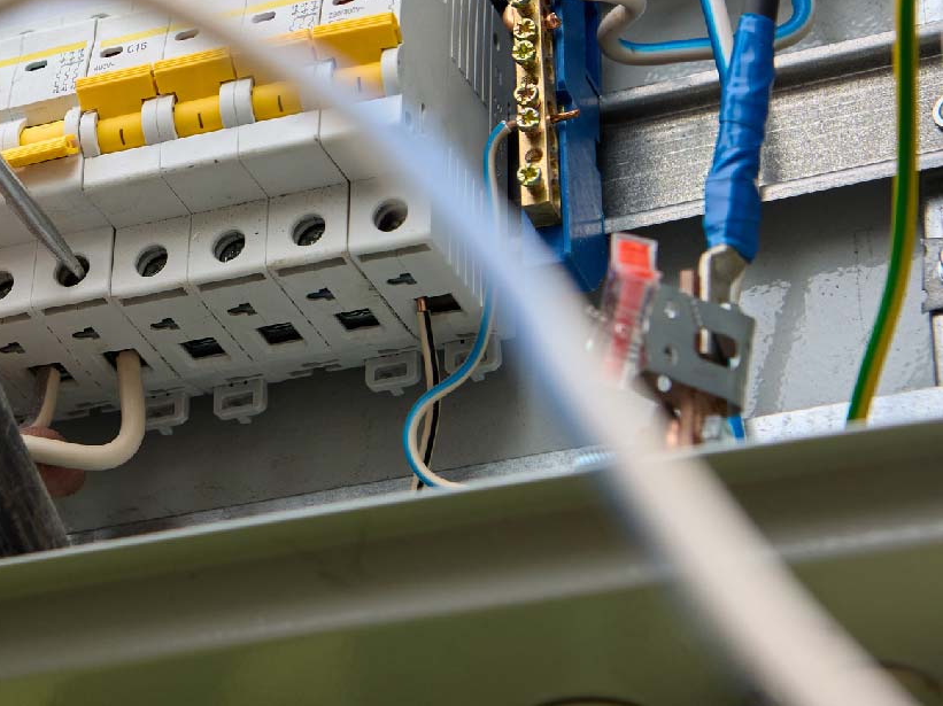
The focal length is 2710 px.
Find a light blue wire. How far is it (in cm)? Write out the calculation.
Pixel: (480, 324)
Edge pixels: (422, 479), (504, 122)
Size in the image = √((504 - 422)² + (479 - 122)²) = 366 px
Physical size ≈ 8.6 cm
Distance from the camera = focal length · physical size / size in the image = 2710 · 8.6 / 366 = 63.7 cm
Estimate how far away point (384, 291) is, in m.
0.628
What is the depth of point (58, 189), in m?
0.648
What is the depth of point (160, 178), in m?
0.637
